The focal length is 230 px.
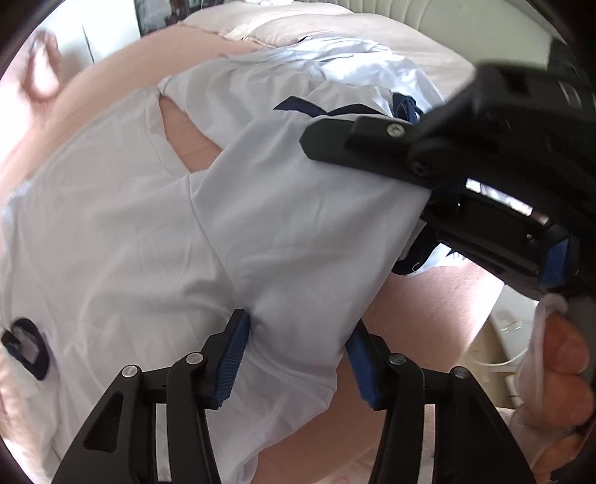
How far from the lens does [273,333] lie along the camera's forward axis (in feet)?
0.29

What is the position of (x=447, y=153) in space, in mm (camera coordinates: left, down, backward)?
(-37, -24, -43)

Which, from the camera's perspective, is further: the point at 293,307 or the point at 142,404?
the point at 293,307

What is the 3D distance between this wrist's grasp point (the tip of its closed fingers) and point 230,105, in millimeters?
174

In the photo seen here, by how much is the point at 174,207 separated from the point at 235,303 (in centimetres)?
6.6

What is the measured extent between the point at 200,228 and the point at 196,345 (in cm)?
5.8

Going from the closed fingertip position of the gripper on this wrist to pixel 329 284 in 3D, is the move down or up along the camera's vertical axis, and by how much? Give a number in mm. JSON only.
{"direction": "up", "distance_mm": 23}

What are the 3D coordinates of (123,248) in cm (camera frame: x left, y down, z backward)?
(10.1, -0.1, -10.7)

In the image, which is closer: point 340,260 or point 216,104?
point 340,260

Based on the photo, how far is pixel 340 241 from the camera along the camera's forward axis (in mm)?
76

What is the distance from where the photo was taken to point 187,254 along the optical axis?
106mm

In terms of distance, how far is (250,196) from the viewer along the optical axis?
0.312 ft

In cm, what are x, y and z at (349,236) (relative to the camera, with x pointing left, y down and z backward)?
(-1.8, -0.5, -7.5)

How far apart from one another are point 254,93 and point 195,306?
177 millimetres

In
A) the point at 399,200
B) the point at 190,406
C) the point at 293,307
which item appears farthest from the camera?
the point at 293,307

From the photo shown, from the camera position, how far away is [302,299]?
8.4 cm

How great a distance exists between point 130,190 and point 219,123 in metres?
0.09

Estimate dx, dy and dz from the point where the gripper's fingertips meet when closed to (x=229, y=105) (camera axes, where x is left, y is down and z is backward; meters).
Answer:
(0.057, -0.162, -0.034)

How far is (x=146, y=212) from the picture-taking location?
114mm

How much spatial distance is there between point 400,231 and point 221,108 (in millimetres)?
184

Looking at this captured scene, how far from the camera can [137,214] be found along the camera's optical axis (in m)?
0.11

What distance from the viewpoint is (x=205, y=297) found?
0.326ft

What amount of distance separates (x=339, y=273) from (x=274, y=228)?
0.097 feet

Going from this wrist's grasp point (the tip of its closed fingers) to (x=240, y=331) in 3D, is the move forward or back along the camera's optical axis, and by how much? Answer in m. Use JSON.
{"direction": "back", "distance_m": 0.047}

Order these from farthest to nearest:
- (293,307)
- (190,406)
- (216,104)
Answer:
(216,104) > (293,307) > (190,406)

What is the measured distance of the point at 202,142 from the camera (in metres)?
0.15

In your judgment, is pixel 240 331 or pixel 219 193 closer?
pixel 240 331
